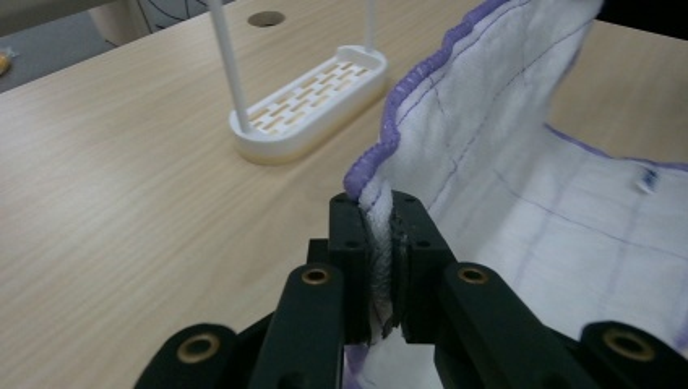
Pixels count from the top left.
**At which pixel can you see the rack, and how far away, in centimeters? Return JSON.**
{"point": [309, 98], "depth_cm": 31}

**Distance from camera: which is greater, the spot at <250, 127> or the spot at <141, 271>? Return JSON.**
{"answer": "spot at <250, 127>"}

